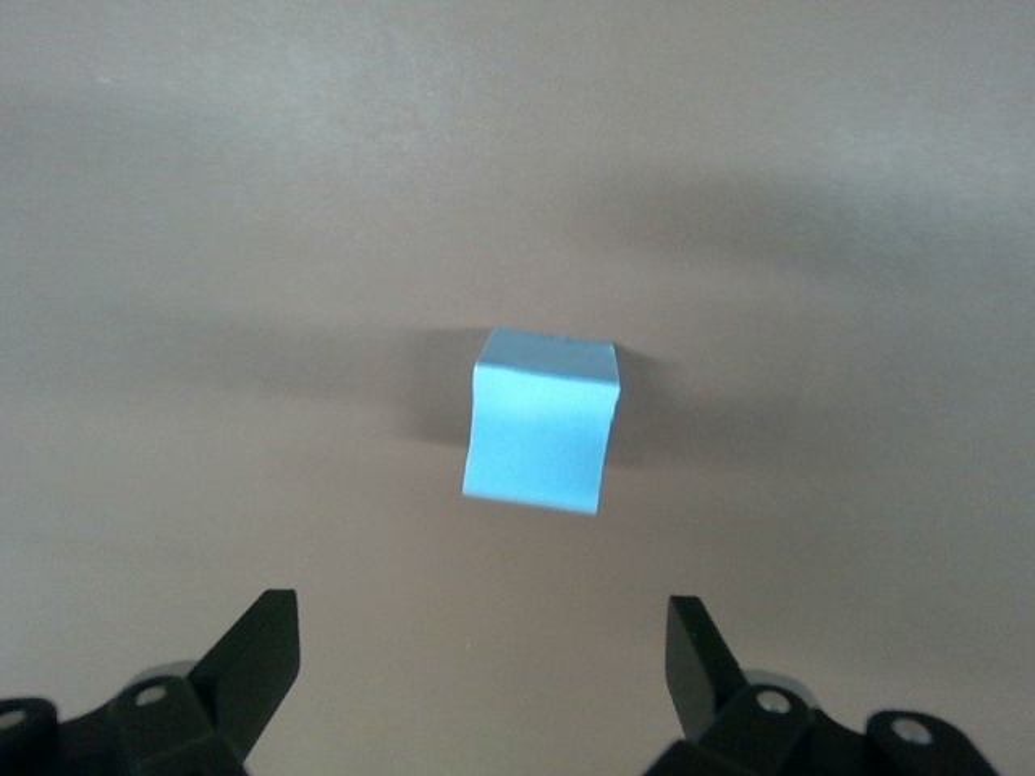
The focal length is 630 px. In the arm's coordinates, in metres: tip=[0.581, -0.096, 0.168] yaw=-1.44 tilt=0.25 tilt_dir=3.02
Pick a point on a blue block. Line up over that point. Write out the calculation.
Blue block: pixel (544, 422)
Going straight down, the gripper lands at: (513, 458)
Gap right in the picture ≈ 0.013 m
Gap up in the picture ≈ 0.016 m
Picture right, in the arm's axes = (cos(yaw), sin(yaw)) = (cos(-1.44), sin(-1.44)) = (0.130, -0.991)
Picture up, in the arm's axes = (-sin(yaw), cos(yaw)) = (0.991, 0.130)
Move = gap right × picture right + gap up × picture up = 0.013 × (0.130, -0.991) + 0.016 × (0.991, 0.130) = (0.018, -0.011) m
Target = tip + move = (0.581, -0.096) + (0.018, -0.011) = (0.599, -0.107) m
Length of the move = √(0.018² + (-0.011)²) = 0.021 m
Lined up to begin with (within 0.02 m)? 0.021 ≥ 0.02, so no
